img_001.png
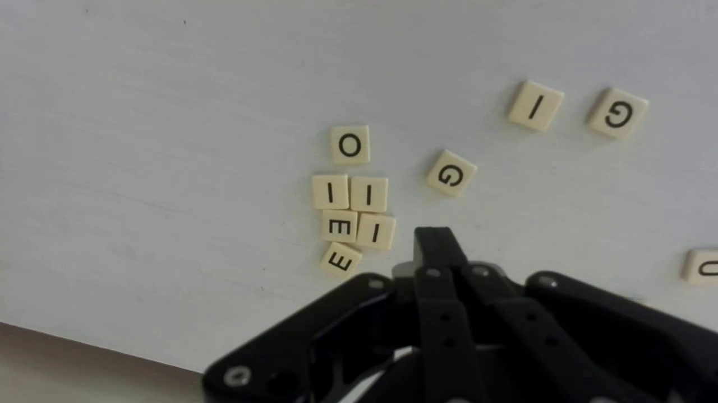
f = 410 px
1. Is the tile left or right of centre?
Right.
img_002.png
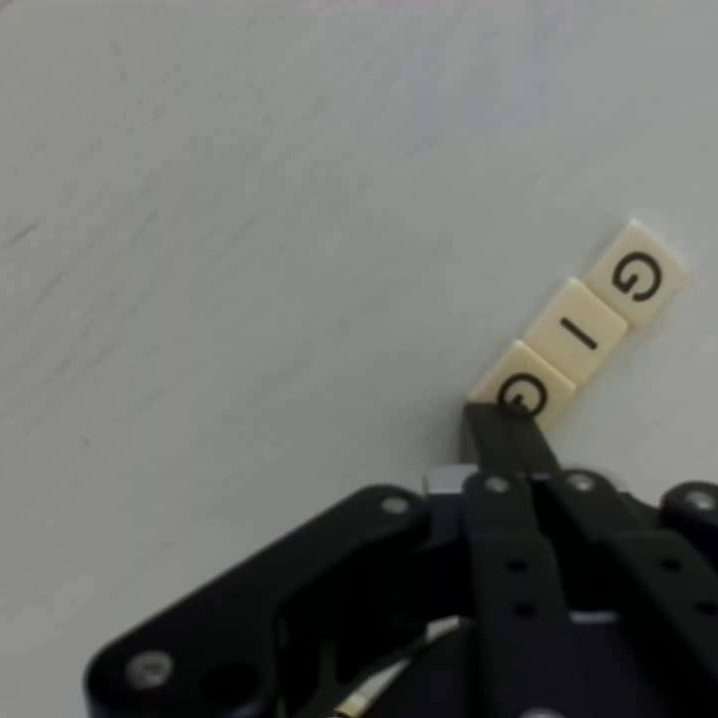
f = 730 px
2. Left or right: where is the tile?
Right.
